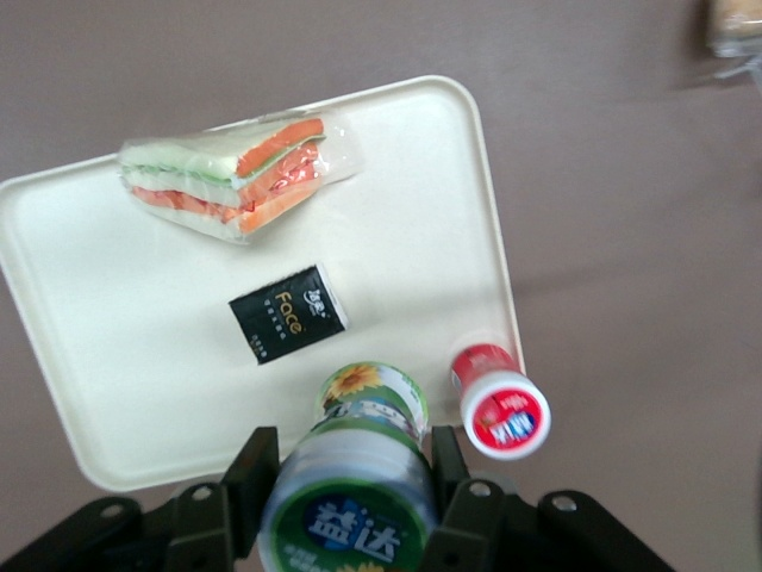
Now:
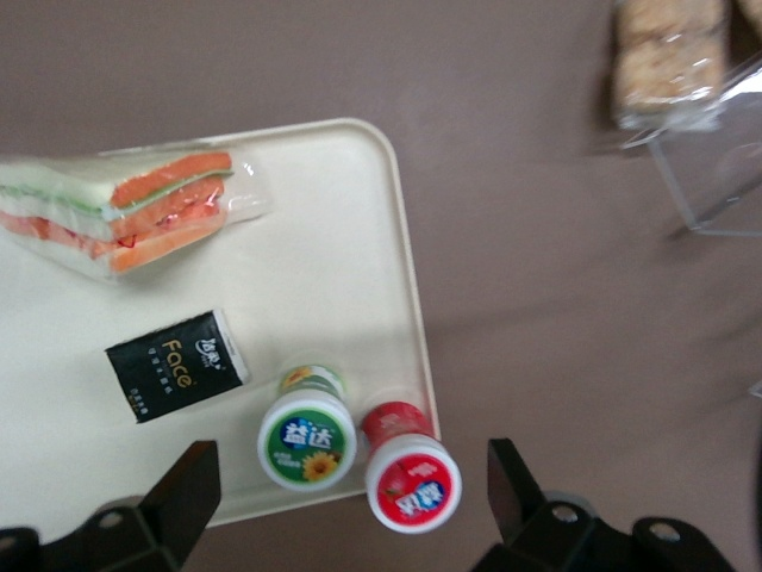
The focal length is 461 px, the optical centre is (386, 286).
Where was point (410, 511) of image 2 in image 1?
[503, 439]
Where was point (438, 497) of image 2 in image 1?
[529, 426]
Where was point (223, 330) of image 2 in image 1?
[325, 282]
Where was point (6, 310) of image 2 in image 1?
[146, 272]
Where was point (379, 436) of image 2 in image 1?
[470, 374]
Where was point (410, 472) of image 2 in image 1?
[502, 404]
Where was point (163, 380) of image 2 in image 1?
[278, 327]
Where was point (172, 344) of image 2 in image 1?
[283, 296]
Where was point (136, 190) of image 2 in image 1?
[253, 159]
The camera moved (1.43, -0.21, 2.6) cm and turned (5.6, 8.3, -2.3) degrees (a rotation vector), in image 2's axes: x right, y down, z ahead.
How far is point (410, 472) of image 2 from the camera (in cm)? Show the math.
Match in image 1: (502, 404)
Lens distortion: small
Corrected for the turn = (502, 404) rotated by (-5.6, -8.3, 2.3) degrees = (430, 453)
Disparity in x = 430 - 410 = 20 px
Pixels from centre = 430 - 386 = 44 px
Depth = (focal length · move right - pixels from centre · move ahead) / disparity = (461 · 1.43 - 44 · 2.6) / 20 = (659.23 - 114.4) / 20 = 544.83 / 20 = 27.2 cm
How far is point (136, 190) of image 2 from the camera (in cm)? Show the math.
Match in image 1: (253, 159)
Lens distortion: small
Corrected for the turn = (253, 159) rotated by (-5.6, -8.3, 2.3) degrees = (186, 194)
Disparity in x = 186 - 136 = 50 px
Pixels from centre = 186 - 386 = -200 px
Depth = (focal length · move right - pixels from centre · move ahead) / disparity = (461 · 1.43 - (-200) · 2.6) / 50 = (659.23 - (-520)) / 50 = 1179.23 / 50 = 23.6 cm
